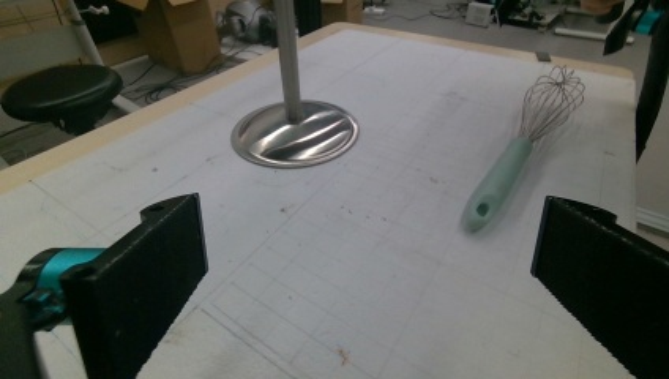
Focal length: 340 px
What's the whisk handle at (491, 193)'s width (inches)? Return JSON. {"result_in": 0.9}
